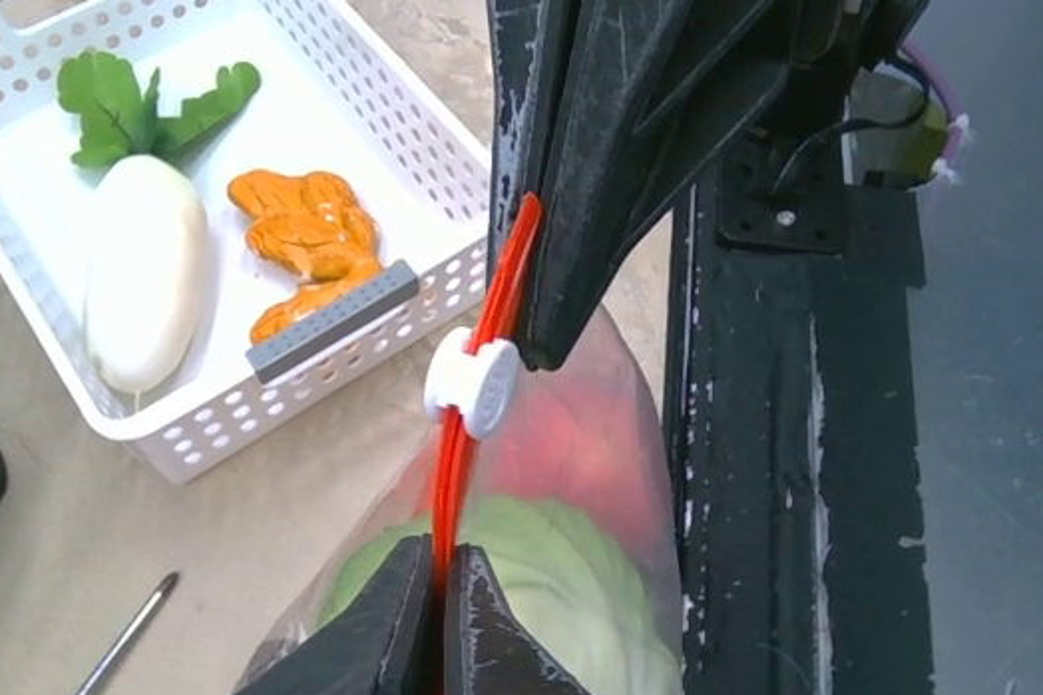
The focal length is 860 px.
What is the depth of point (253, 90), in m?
0.51
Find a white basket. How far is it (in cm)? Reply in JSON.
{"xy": [229, 425], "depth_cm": 39.1}
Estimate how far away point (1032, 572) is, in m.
0.39
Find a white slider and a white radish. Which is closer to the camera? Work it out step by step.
White slider: at (472, 379), depth ≈ 13.0 cm
White radish: at (140, 295), depth ≈ 40.2 cm
Comparison: 13.0 < 40.2
Closer to the camera: white slider
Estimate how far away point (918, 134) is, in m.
0.47
